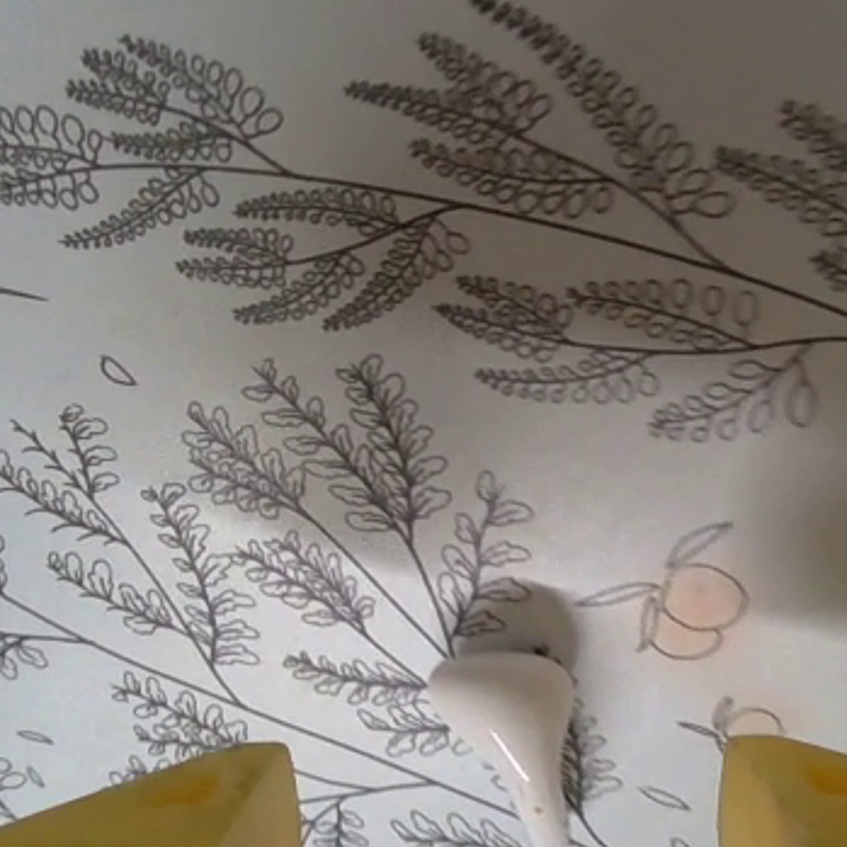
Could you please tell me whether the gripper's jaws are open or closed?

The gripper's jaws are open.

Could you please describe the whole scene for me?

A pale surface is printed with dark line drawings of leafy branches and a few round, peach-tinted fruits. A shiny white object with a rounded head and a tapering stem lies on it, and two yellow gripper fingers reach in from the bottom corners. Soft shadows fall across parts of the surface.

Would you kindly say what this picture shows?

It shows a small, glossy white object with a rounded head and a narrow stem on a leaf-patterned surface, with two yellow gripper fingers at the bottom edge.

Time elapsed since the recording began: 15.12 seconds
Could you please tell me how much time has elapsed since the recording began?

15.12 seconds

How far is it from the fingertips to the white earbud at (x=515, y=722)? Give it in inches. Return JSON.

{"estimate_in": 0.6}

